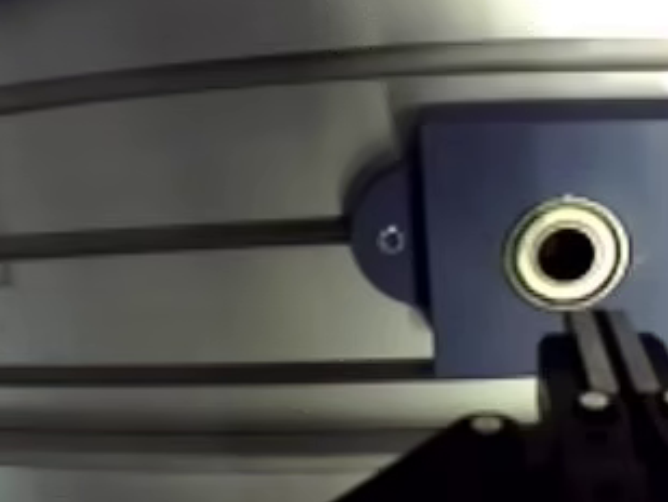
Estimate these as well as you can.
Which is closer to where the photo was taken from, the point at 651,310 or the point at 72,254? the point at 651,310
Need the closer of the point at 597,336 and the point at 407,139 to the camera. the point at 597,336
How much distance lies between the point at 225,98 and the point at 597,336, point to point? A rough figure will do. 13 centimetres
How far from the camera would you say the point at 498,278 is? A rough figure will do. 22 centimetres
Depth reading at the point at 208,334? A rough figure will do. 27 centimetres
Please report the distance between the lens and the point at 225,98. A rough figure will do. 24 centimetres
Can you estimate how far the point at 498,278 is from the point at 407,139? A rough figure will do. 5 centimetres
